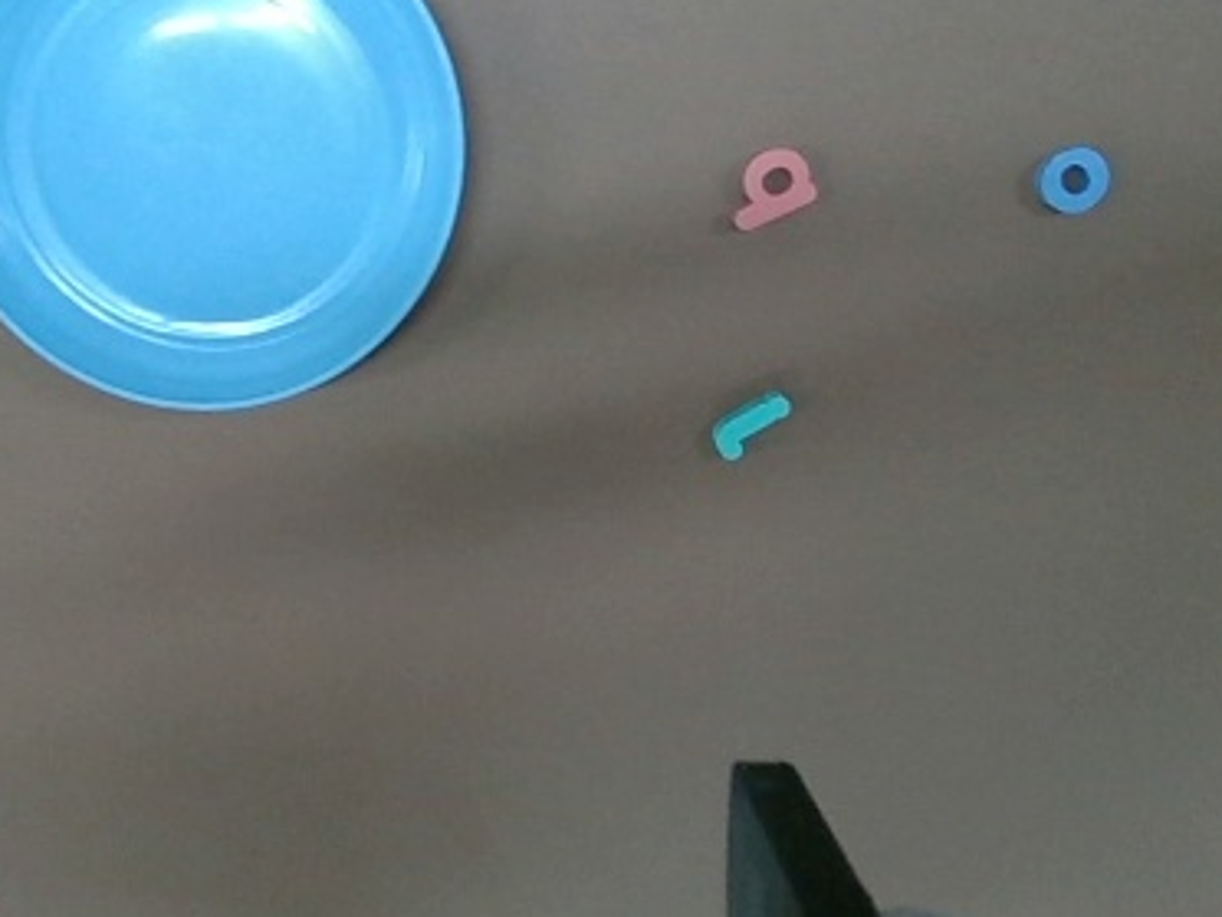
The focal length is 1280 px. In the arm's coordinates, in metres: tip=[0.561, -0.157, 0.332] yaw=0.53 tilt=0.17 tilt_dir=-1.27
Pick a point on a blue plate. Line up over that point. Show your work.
Blue plate: pixel (198, 113)
Where the gripper would land: (440, 270)
Offset right in the picture ≈ -0.091 m
Offset up in the picture ≈ 0.057 m
Picture right, in the arm's axes = (cos(yaw), sin(yaw)) = (cos(0.53), sin(0.53)) = (0.863, 0.506)
Picture up, in the arm's axes = (-sin(yaw), cos(yaw)) = (-0.506, 0.863)
Move = offset right × picture right + offset up × picture up = -0.091 × (0.863, 0.506) + 0.057 × (-0.506, 0.863) = (-0.107, 0.003) m
New position = tip + move = (0.561, -0.157) + (-0.107, 0.003) = (0.454, -0.154) m
Distance to move = √((-0.107)² + 0.003²) = 0.107 m
Lined up to begin with (within 0.02 m)? 0.107 ≥ 0.02, so no
